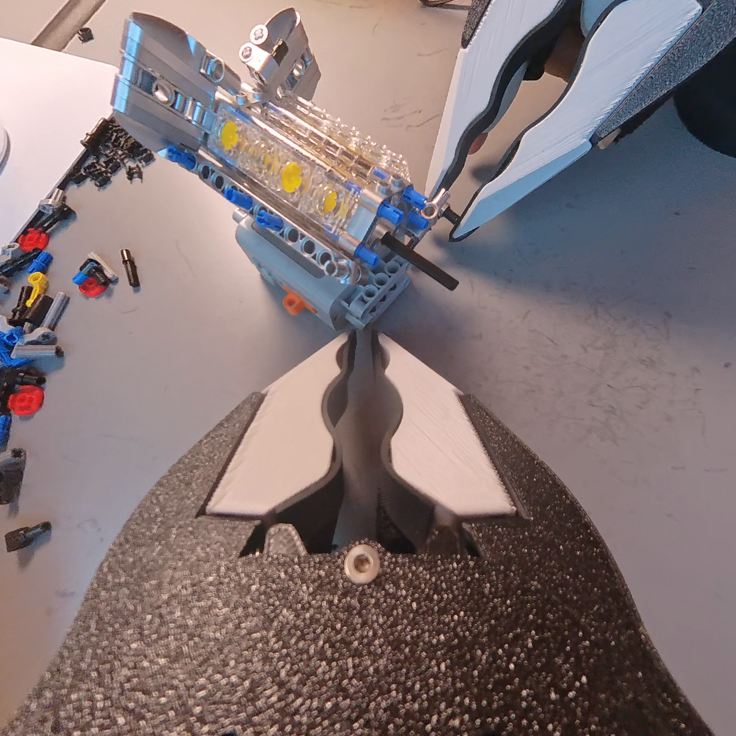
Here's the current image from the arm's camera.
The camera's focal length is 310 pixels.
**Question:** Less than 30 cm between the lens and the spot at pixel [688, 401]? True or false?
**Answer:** true

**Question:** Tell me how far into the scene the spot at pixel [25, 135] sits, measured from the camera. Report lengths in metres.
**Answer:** I'd say 0.211 m.

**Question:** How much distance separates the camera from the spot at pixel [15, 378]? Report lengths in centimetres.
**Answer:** The depth is 16.1 cm.

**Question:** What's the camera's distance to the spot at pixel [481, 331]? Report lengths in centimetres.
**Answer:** Roughly 16.3 cm.

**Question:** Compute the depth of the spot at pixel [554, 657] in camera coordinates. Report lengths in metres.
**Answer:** Around 0.042 m.

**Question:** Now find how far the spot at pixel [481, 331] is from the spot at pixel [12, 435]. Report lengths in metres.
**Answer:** About 0.249 m, straight-line.

